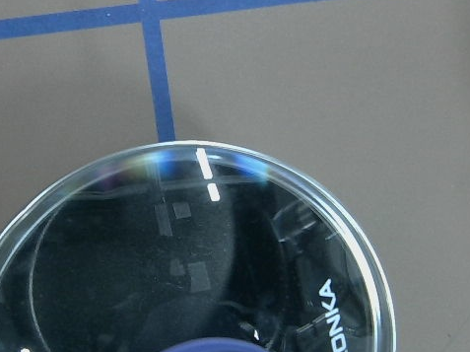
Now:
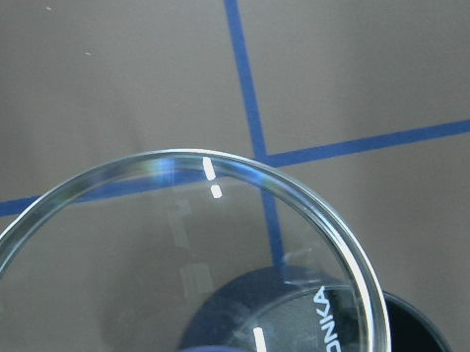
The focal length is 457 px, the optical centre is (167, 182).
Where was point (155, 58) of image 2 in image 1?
out of view
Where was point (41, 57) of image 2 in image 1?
out of view
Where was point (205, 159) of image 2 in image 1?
moved
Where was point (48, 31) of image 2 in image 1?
out of view
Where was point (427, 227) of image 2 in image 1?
[380, 111]
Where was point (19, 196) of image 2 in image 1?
out of view
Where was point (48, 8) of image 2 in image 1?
out of view
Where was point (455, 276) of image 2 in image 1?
[415, 179]
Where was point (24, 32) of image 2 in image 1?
out of view
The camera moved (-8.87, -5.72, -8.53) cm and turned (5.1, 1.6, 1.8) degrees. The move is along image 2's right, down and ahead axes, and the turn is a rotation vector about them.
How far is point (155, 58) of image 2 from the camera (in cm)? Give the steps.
Same point in image 1: out of view, so can't triangulate
Estimated depth ≈ 33.2 cm
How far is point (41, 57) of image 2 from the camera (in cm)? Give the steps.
Same point in image 1: out of view, so can't triangulate
Estimated depth ≈ 32.1 cm
